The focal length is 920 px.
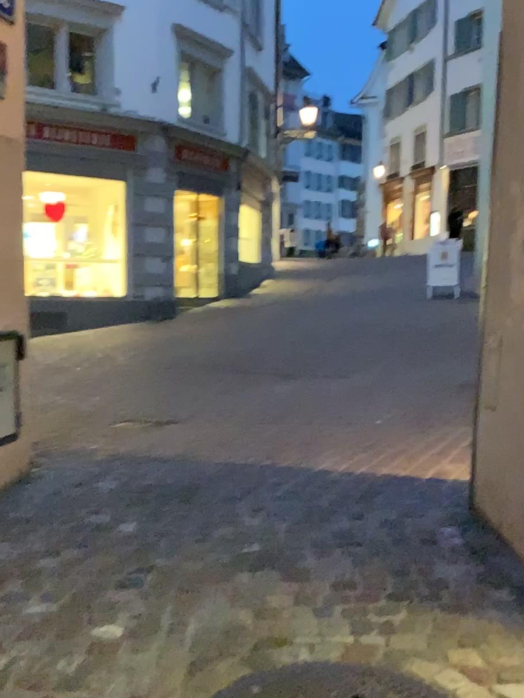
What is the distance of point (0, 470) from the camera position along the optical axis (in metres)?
4.48

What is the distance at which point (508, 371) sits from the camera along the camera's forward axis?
3337 millimetres

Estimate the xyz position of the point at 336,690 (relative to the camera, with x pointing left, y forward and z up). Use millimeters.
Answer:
(-200, 2462, -919)

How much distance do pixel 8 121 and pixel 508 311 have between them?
265 cm

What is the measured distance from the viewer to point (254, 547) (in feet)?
11.6

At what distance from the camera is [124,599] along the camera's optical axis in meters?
3.07

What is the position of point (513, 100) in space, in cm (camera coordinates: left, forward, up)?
(-87, 319, 86)

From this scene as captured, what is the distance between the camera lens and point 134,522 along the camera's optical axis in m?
3.90

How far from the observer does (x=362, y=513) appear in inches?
156

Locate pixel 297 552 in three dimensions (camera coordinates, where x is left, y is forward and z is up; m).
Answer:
(-0.13, 3.46, -0.77)

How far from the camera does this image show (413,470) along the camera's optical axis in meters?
4.48

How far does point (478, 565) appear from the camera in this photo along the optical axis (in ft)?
10.7

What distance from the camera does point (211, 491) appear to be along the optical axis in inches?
170
